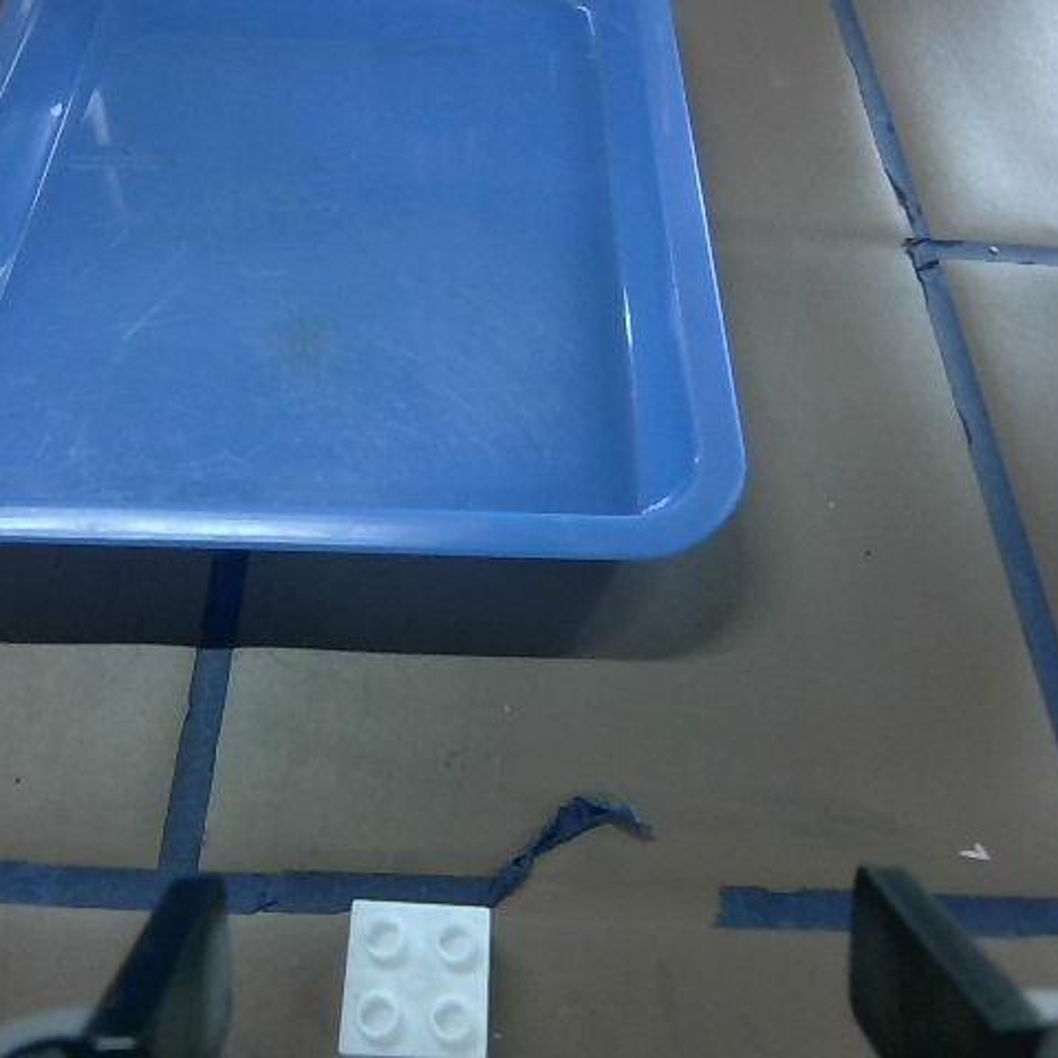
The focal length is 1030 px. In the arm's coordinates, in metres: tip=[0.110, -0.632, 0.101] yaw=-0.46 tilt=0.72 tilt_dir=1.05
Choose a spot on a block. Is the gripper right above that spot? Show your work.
Block: pixel (417, 957)
Going straight down, the gripper lands at: (494, 1013)
Offset right in the picture ≈ -0.017 m
Offset up in the picture ≈ 0.008 m
Picture right, in the arm's axes = (cos(yaw), sin(yaw)) = (cos(-0.46), sin(-0.46)) = (0.896, -0.444)
Picture up, in the arm's axes = (-sin(yaw), cos(yaw)) = (0.444, 0.896)
Move = offset right × picture right + offset up × picture up = -0.017 × (0.896, -0.444) + 0.008 × (0.444, 0.896) = (-0.012, 0.015) m
Target = tip + move = (0.110, -0.632) + (-0.012, 0.015) = (0.098, -0.617) m
Distance to move = √((-0.012)² + 0.015²) = 0.019 m
Lined up (within 0.02 m)? 0.019 < 0.02, so yes
